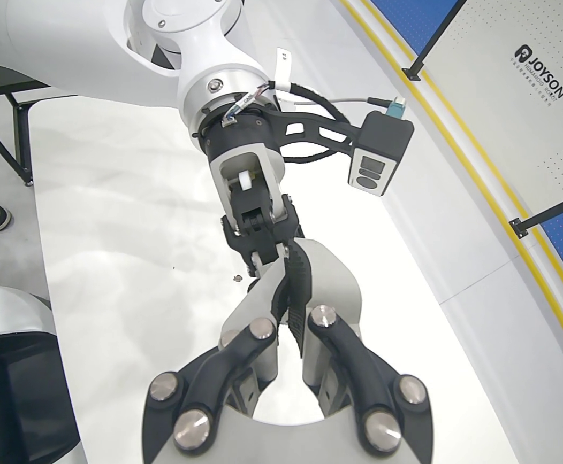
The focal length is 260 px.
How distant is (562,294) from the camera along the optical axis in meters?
1.37

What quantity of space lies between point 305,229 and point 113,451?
392 millimetres

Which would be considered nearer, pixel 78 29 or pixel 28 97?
pixel 78 29

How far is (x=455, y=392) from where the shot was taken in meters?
0.41

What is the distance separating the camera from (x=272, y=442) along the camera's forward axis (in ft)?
0.18

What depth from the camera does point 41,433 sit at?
0.39 metres

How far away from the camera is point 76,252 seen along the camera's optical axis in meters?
0.36

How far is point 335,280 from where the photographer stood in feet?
0.32

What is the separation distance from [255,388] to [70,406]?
20.90 inches

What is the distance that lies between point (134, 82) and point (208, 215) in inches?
9.58

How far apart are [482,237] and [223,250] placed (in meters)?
1.56

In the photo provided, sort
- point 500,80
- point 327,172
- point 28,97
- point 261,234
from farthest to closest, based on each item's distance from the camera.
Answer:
point 500,80 → point 28,97 → point 327,172 → point 261,234

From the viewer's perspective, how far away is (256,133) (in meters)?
0.19

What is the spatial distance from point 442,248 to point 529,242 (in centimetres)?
72.8

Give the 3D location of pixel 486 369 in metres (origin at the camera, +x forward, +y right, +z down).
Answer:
(1.082, 0.934, 0.632)

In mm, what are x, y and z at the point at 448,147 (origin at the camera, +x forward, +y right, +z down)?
(1604, 1072, -538)

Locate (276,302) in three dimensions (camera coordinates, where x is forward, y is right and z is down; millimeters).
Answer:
(103, -2, 29)

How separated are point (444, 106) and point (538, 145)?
0.60 meters

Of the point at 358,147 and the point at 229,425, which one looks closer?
the point at 229,425

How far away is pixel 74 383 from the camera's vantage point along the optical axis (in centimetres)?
29.9

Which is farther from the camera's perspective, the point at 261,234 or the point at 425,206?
the point at 425,206

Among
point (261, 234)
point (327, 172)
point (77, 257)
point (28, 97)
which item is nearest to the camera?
point (261, 234)

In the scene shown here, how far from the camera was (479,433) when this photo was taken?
1.276 feet
